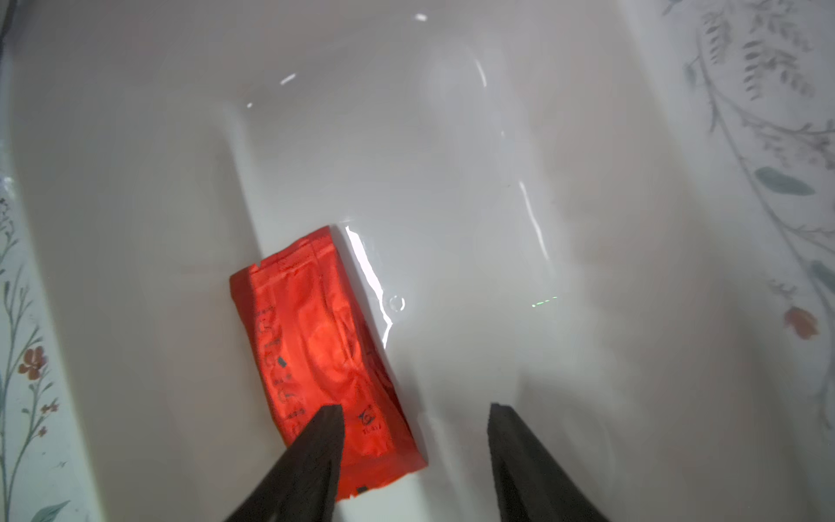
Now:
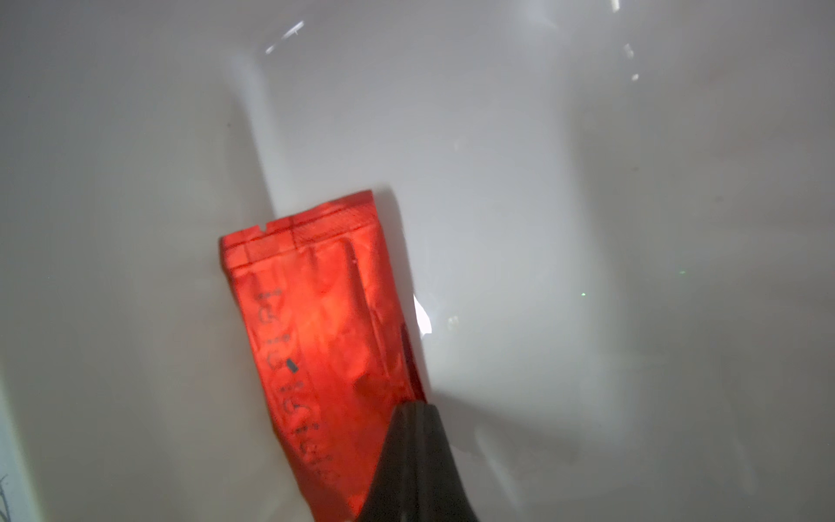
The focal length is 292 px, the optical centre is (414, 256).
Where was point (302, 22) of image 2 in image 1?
[272, 94]
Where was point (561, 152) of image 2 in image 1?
[460, 188]
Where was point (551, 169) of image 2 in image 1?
[454, 199]
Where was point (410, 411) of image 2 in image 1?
moved
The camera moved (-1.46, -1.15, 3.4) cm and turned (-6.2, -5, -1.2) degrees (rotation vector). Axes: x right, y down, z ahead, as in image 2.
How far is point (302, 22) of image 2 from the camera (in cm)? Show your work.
Same point in image 1: (272, 94)
Lens distortion: small, but non-square pixels can throw off triangulation
Depth: about 10.5 cm
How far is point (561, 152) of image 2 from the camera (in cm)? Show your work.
Same point in image 1: (460, 188)
Lens distortion: small
Without the rotation = (460, 188) rotated by (6.2, 5, 1.2) degrees = (490, 153)
Shift in x = 490 - 561 = -71 px
Pixels from centre = 490 - 414 = 76 px
Depth = (focal length * move right - pixels from centre * move ahead) / shift = (292 * (-1.46) - 76 * 3.4) / (-71) = (-426.32 - 258.4) / (-71) = -684.72 / (-71) = 9.6 cm
